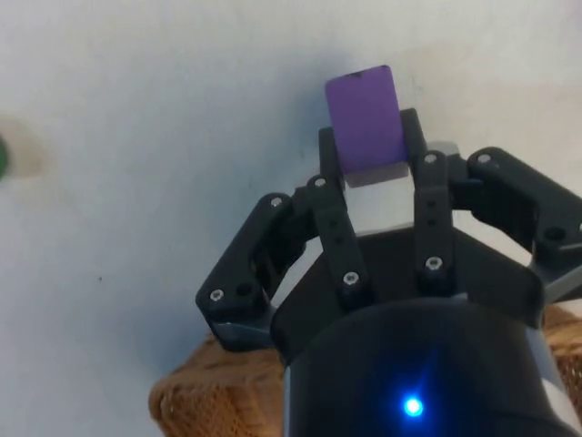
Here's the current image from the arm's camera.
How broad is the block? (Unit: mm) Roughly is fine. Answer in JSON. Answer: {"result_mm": 24}
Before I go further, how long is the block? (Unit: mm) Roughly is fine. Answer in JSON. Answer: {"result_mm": 41}
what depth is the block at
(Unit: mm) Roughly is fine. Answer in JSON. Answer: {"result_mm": 205}
